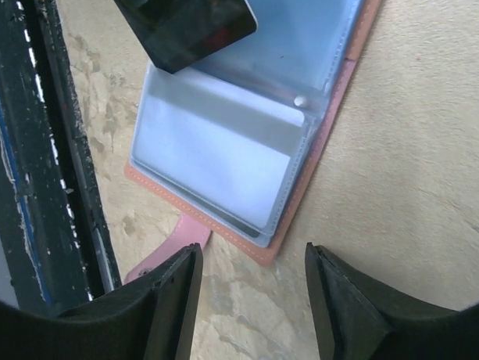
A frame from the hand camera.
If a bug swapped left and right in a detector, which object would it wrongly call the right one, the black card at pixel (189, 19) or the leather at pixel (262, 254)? The black card
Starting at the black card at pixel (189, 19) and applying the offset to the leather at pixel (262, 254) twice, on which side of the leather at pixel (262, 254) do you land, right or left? Right
